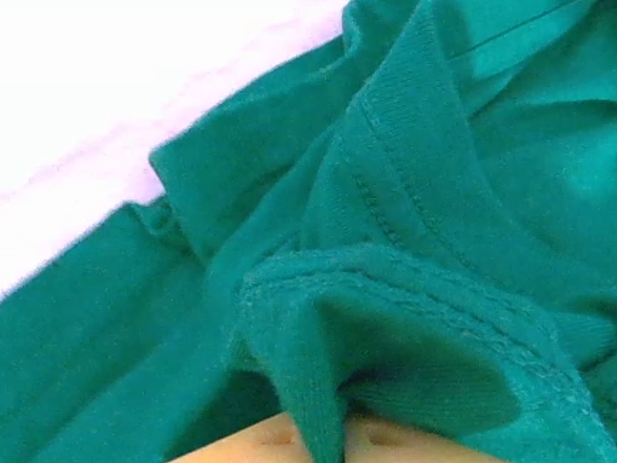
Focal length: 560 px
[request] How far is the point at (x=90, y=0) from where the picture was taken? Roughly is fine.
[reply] It's about 6 in away.
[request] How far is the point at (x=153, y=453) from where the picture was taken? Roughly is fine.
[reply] It's about 5 in away.
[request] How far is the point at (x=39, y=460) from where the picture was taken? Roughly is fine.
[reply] It's about 5 in away.
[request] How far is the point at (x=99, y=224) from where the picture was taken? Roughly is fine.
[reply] It's about 6 in away.
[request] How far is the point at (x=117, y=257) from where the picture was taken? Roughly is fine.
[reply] It's about 6 in away.
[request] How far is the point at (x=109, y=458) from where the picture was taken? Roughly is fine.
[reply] It's about 5 in away.
